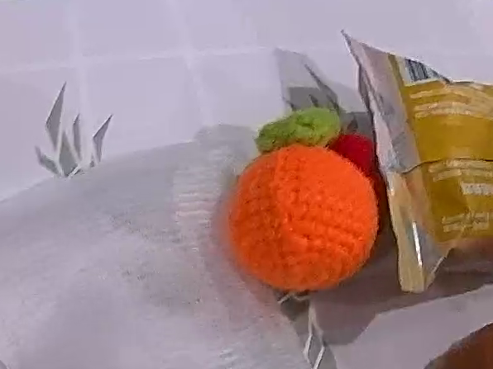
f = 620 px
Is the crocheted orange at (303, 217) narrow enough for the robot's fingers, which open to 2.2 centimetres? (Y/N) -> N.
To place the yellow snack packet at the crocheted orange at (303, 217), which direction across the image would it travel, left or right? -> Left.
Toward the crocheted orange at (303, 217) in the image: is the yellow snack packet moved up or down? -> Down.
